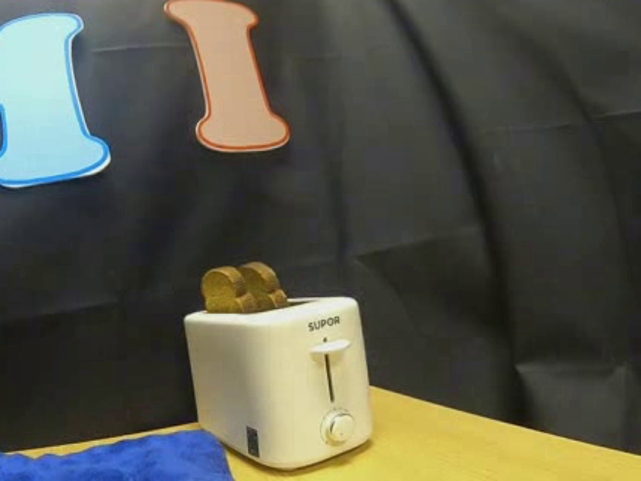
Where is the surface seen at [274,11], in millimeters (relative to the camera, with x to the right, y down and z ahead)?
(-41, -486, 813)

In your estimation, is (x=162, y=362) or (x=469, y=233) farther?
(x=469, y=233)

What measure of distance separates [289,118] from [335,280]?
0.296 m

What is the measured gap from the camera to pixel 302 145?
0.761 metres

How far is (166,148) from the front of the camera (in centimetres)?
63.2

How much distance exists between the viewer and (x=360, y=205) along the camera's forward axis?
2.540ft

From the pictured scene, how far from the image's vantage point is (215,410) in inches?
19.27

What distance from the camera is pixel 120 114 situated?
0.607 meters

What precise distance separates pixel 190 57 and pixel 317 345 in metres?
0.547

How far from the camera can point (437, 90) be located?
722 mm

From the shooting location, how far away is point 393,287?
739mm

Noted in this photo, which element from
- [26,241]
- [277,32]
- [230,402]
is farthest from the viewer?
[277,32]

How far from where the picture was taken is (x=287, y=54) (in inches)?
31.30

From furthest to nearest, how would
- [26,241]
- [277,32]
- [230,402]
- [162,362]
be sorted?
[277,32] > [162,362] > [26,241] > [230,402]

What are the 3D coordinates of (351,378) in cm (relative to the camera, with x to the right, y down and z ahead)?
(3.4, 13.8, 42.4)

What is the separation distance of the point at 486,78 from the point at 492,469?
586mm

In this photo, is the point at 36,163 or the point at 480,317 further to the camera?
the point at 480,317

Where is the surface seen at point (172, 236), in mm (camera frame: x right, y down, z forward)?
(-195, -7, 617)

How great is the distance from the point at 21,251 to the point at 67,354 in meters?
0.162

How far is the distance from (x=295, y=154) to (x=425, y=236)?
0.793 feet

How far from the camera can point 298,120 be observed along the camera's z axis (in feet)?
2.520

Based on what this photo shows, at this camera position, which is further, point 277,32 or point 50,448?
point 277,32

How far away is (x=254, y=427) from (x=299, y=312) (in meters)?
0.127
